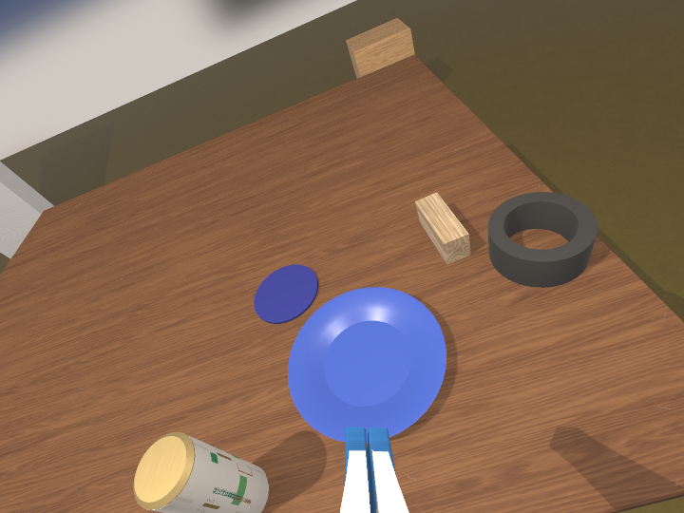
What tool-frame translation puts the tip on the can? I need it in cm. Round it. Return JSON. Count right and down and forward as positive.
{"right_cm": -12, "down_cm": 10, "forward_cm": 10}

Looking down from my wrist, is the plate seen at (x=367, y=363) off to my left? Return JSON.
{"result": false}

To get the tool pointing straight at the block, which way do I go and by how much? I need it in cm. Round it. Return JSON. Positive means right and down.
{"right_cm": 11, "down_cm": -8}

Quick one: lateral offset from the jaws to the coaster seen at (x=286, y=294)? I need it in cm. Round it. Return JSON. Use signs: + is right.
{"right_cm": -10}

